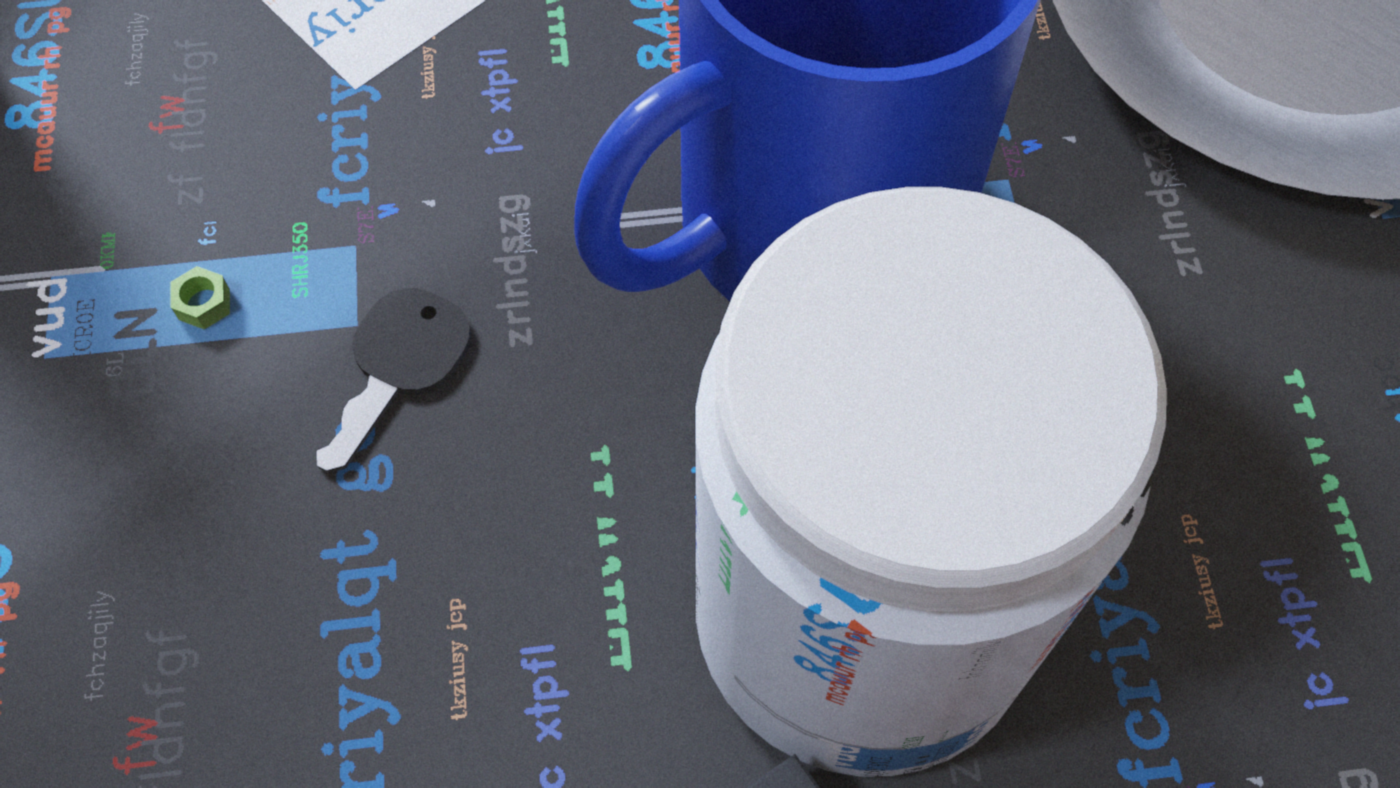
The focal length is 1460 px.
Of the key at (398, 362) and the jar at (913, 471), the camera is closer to the jar.
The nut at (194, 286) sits 369 mm from the camera.
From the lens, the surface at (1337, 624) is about 333 mm away.
